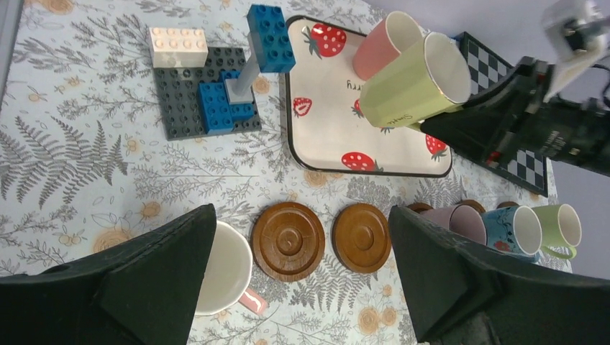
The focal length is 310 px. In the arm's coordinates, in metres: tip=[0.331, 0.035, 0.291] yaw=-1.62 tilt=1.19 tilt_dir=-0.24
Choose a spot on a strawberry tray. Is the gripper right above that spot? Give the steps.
Strawberry tray: at (335, 143)
Going straight down, the gripper lands at: (226, 237)
Gap right in the picture: about 0.189 m
Gap up in the picture: about 0.166 m
Picture right, in the arm's axes = (cos(yaw), sin(yaw)) = (cos(-1.62), sin(-1.62)) = (-0.049, -0.999)
Picture up, in the arm's axes = (-sin(yaw), cos(yaw)) = (0.999, -0.049)
Move = gap right * picture right + gap up * picture up = 0.189 * (-0.049, -0.999) + 0.166 * (0.999, -0.049) = (0.157, -0.197) m
New position = tip + move = (0.331, 0.035) + (0.157, -0.197) = (0.488, -0.162) m
Length of the move = sqrt(0.157^2 + (-0.197)^2) = 0.252 m
Lined up (within 0.02 m)? 0.252 >= 0.02, so no
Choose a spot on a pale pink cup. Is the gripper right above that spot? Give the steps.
Pale pink cup: at (388, 34)
Going straight down, the gripper lands at: (226, 237)
Gap right in the picture: about 0.216 m
Gap up in the picture: about 0.308 m
Picture right, in the arm's axes = (cos(yaw), sin(yaw)) = (cos(-1.62), sin(-1.62)) = (-0.049, -0.999)
Picture up, in the arm's axes = (-sin(yaw), cos(yaw)) = (0.999, -0.049)
Move = gap right * picture right + gap up * picture up = 0.216 * (-0.049, -0.999) + 0.308 * (0.999, -0.049) = (0.297, -0.231) m
New position = tip + move = (0.331, 0.035) + (0.297, -0.231) = (0.628, -0.196) m
Length of the move = sqrt(0.297^2 + (-0.231)^2) = 0.376 m
Lined up (within 0.02 m)? 0.376 >= 0.02, so no
